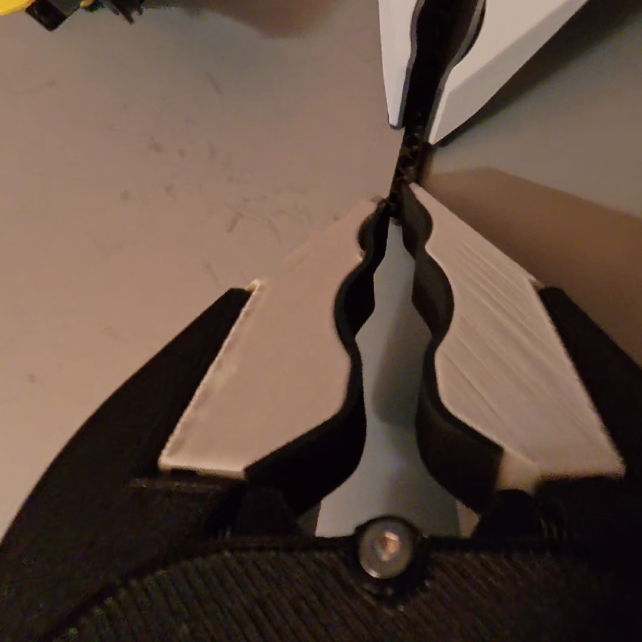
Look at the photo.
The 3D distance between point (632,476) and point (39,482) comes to 8.2cm.
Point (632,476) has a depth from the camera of 6.2cm.
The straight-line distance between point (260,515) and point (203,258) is 12.3cm.
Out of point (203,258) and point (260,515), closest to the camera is point (260,515).
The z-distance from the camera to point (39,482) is 7.8cm.
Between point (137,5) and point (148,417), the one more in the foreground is point (148,417).
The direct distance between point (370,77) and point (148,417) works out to 14.4cm.
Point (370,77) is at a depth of 16.6cm.
